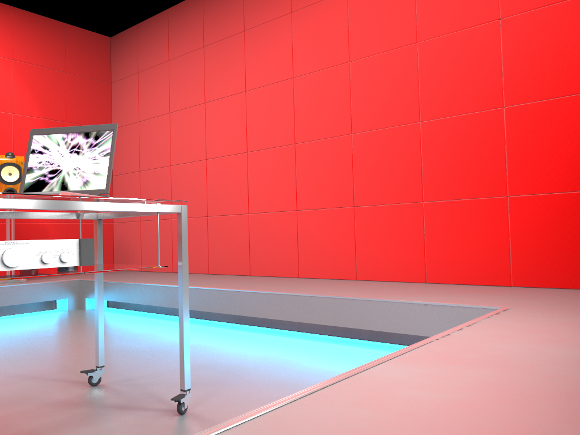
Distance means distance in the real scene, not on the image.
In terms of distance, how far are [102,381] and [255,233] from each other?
2115 mm

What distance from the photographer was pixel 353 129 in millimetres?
3437

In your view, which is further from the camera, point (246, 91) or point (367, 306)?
point (246, 91)

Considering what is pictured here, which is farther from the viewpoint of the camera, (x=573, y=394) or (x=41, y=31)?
(x=41, y=31)

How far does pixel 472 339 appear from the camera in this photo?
1.46 metres

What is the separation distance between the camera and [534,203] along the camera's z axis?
106 inches

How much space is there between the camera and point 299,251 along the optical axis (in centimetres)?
372

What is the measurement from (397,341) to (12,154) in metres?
3.38

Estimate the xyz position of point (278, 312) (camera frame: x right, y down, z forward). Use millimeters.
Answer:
(-65, 531, 2795)

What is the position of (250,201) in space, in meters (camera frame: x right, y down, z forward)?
(-0.32, -0.13, 4.05)

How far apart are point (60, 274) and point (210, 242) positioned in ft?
9.89

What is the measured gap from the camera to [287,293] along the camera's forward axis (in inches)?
108

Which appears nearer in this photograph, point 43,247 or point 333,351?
point 43,247

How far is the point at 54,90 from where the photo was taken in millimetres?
4901

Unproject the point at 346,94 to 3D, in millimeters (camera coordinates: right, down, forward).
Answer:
(390, -852, 3476)

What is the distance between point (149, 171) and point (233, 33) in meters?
1.59

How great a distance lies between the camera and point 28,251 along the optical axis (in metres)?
1.31

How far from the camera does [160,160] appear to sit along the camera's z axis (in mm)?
4813

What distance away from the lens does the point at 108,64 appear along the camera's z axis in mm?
5366

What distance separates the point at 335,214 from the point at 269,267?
737 millimetres

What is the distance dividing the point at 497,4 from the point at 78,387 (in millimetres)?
2868

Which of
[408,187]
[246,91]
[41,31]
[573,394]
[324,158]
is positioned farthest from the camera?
[41,31]

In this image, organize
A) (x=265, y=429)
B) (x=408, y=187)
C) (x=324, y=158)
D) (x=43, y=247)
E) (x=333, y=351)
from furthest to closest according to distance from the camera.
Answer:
(x=324, y=158) > (x=408, y=187) > (x=333, y=351) > (x=43, y=247) > (x=265, y=429)
